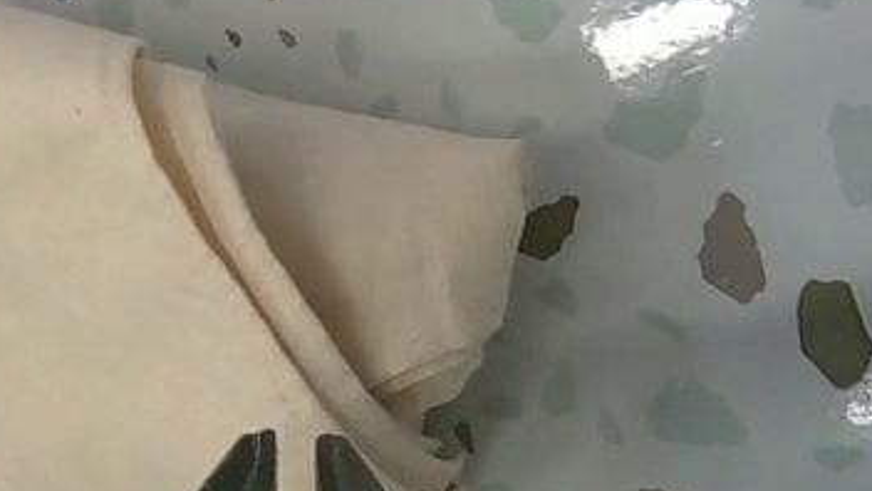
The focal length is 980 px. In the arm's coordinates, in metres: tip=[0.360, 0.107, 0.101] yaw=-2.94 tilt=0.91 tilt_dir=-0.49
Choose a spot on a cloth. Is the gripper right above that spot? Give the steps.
Cloth: pixel (137, 261)
Where the gripper would land: (458, 379)
Error right in the image ≈ -0.062 m
Error up in the image ≈ 0.015 m
Image right, in the arm's axes = (cos(yaw), sin(yaw)) = (cos(-2.94), sin(-2.94)) = (-0.980, -0.200)
Image up, in the arm's axes = (-sin(yaw), cos(yaw)) = (0.200, -0.980)
Move = error right × image right + error up × image up = -0.062 × (-0.980, -0.200) + 0.015 × (0.200, -0.980) = (0.064, -0.002) m
Target = tip + move = (0.360, 0.107) + (0.064, -0.002) = (0.424, 0.105) m
Distance to move = √(0.064² + (-0.002)²) = 0.064 m
Lined up (within 0.02 m)? 0.064 ≥ 0.02, so no
